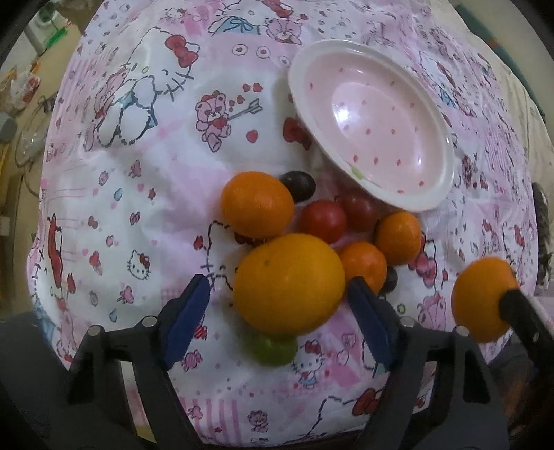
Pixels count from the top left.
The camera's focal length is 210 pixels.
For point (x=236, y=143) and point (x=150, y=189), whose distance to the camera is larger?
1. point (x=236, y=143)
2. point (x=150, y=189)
1
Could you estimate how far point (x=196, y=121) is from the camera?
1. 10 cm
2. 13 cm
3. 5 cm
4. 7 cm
2
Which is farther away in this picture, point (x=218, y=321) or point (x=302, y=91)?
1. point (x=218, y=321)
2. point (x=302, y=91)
2
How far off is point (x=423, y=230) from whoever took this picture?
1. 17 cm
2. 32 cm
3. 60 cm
1
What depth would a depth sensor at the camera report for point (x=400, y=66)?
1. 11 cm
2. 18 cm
2
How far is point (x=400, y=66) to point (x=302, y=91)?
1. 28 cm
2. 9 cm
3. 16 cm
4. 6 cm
3
